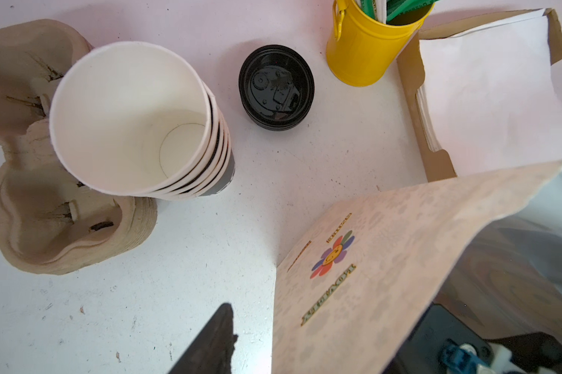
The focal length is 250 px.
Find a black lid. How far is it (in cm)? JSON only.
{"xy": [276, 84], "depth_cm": 31.9}
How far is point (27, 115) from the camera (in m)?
0.251
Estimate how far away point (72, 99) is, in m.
0.153
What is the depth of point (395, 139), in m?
0.355
